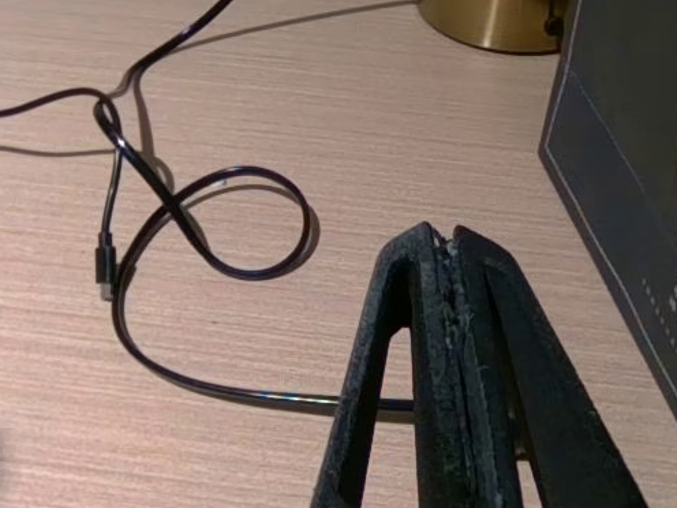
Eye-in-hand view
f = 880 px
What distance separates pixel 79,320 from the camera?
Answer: 359 millimeters
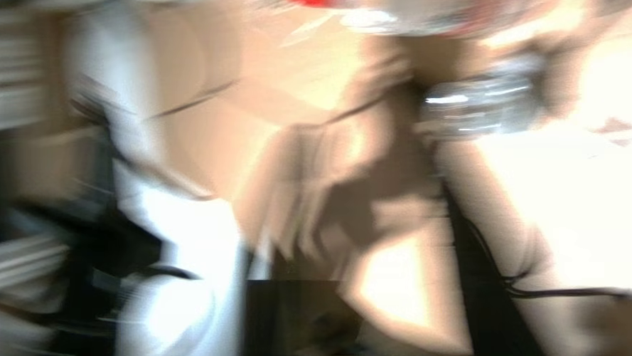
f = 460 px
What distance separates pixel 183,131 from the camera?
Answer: 836 millimeters
